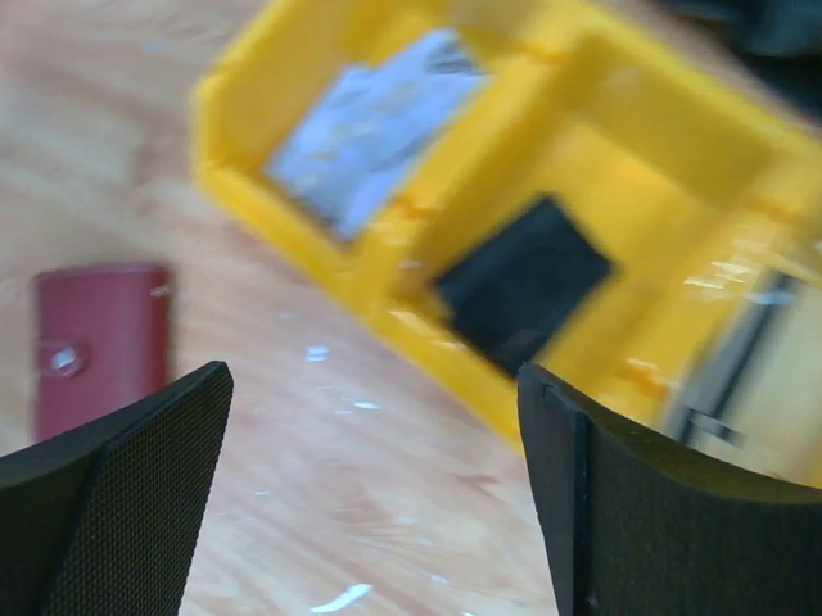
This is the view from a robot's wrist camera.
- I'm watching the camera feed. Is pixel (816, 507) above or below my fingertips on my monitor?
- below
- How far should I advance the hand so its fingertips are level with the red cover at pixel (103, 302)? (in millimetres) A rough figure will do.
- 123 mm
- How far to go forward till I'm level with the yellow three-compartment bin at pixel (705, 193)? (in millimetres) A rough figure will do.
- 152 mm
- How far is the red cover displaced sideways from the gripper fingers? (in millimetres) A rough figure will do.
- left by 162 mm
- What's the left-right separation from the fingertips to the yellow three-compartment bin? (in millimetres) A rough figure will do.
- right by 169 mm
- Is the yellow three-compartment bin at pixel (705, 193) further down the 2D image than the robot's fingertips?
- no
